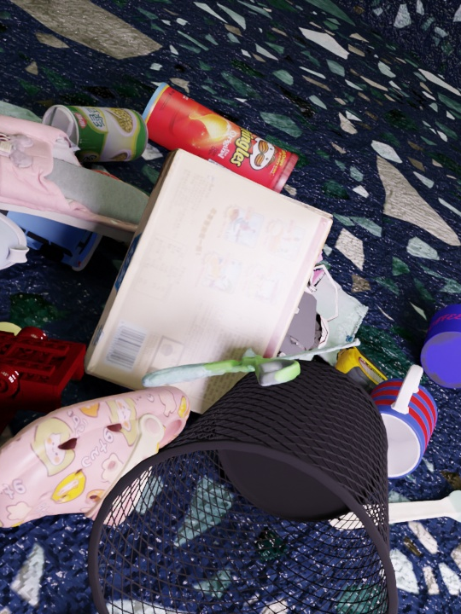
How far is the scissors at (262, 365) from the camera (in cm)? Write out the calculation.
Edge pixels: (142, 384), (359, 343)
Physical size parallel to the image plane ≈ 17.0 cm
Size in the image = √((359 − 142)² + (384 − 343)²) = 221 px
Focal length ≈ 780 px
Depth = focal length × physical size ÷ size in the image = 780 × 17.0 ÷ 221 = 60.0 cm
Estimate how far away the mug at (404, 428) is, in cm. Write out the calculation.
Edge pixels: (388, 379), (409, 473)
Physical size parallel to the image plane ≈ 9.7 cm
Size in the image = √((409 − 388)² + (473 − 379)²) = 96 px
Depth = focal length × physical size ÷ size in the image = 780 × 9.7 ÷ 96 = 78.8 cm
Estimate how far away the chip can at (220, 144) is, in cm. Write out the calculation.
Edge pixels: (146, 105), (286, 181)
Physical size parallel to the image plane ≈ 22.5 cm
Size in the image = √((286 − 146)² + (181 − 105)²) = 159 px
Depth = focal length × physical size ÷ size in the image = 780 × 22.5 ÷ 159 = 110.4 cm
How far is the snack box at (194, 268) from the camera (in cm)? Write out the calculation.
Edge pixels: (221, 165), (129, 388)
Physical size parallel to the image plane ≈ 21.5 cm
Size in the image = √((221 − 129)² + (388 − 165)²) = 241 px
Depth = focal length × physical size ÷ size in the image = 780 × 21.5 ÷ 241 = 69.6 cm
